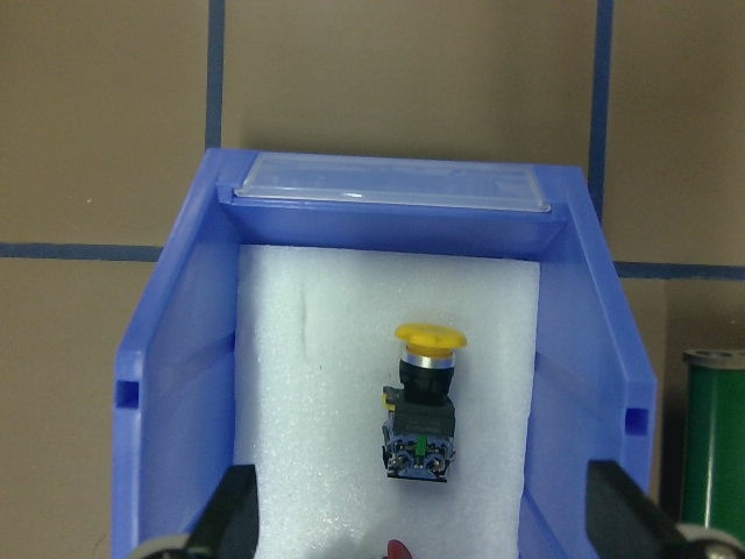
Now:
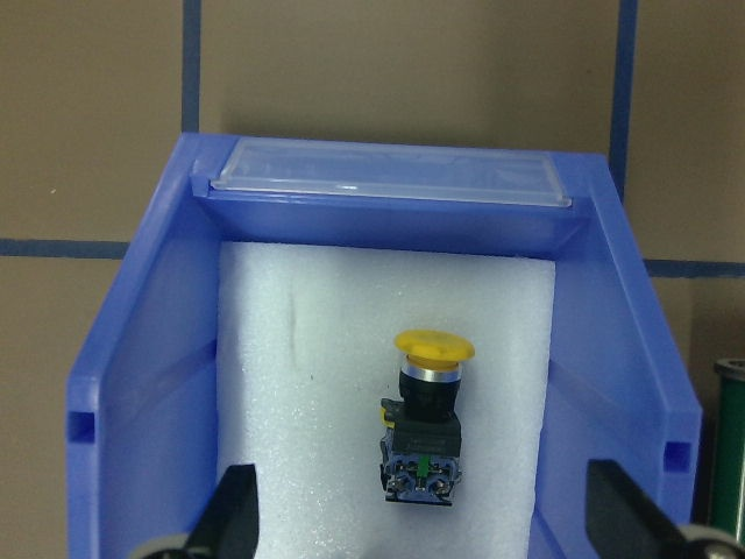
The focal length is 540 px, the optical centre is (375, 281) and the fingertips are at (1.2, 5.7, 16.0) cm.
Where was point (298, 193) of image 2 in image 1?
[311, 200]
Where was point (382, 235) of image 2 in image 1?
[384, 238]
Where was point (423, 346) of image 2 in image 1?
[420, 335]
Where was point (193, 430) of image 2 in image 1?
[214, 413]
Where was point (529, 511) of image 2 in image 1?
[519, 492]
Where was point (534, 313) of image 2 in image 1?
[521, 309]
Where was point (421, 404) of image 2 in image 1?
[419, 388]
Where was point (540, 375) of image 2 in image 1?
[528, 366]
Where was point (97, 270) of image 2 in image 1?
[127, 272]
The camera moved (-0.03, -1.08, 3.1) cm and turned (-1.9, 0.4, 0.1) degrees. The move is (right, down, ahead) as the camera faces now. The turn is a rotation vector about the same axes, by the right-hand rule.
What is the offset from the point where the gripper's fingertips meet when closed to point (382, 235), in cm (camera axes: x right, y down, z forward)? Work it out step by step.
Same point in image 1: (384, 238)
Lens distortion: small
Without the rotation = (384, 238) rotated by (1.9, -0.4, -0.1) degrees = (380, 220)
Parallax in y = 220 - 235 = -15 px
Pixels from centre = 220 - 281 = -61 px
Depth = (focal length · move down - pixels from centre · move ahead) / parallax = (540 · (-1.08) - (-61) · 3.1) / (-15) = (-583.2 - (-189.1)) / (-15) = -394.1 / (-15) = 26.3 cm
Right of the camera = (x - centre x) · depth / focal length = (382 - 375) · 26.3 / 540 = 0.3 cm
Down from the camera = (y - centre y) · depth / focal length = (235 - 281) · 26.3 / 540 = -2.2 cm
From the fingertips = (right, down, depth) - fingertips = (0.3, -2.2, 26.3) - (1.2, 5.7, 16.0) = (-0.9, -7.9, 10.3) cm
Between the fingers? no
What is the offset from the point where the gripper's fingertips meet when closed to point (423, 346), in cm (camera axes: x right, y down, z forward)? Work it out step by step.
Same point in image 1: (420, 335)
Lens distortion: small
Without the rotation = (420, 335) rotated by (1.9, -0.4, -0.1) degrees = (416, 317)
Parallax in y = 317 - 346 = -29 px
Pixels from centre = 317 - 281 = 36 px
Depth = (focal length · move down - pixels from centre · move ahead) / parallax = (540 · (-1.08) - 36 · 3.1) / (-29) = (-583.2 - 111.6) / (-29) = -694.8 / (-29) = 24.0 cm
Right of the camera = (x - centre x) · depth / focal length = (423 - 375) · 24.0 / 540 = 2.1 cm
Down from the camera = (y - centre y) · depth / focal length = (346 - 281) · 24.0 / 540 = 2.9 cm
From the fingertips = (right, down, depth) - fingertips = (2.1, 2.9, 24.0) - (1.2, 5.7, 16.0) = (0.9, -2.8, 8.0) cm
Between the fingers? no
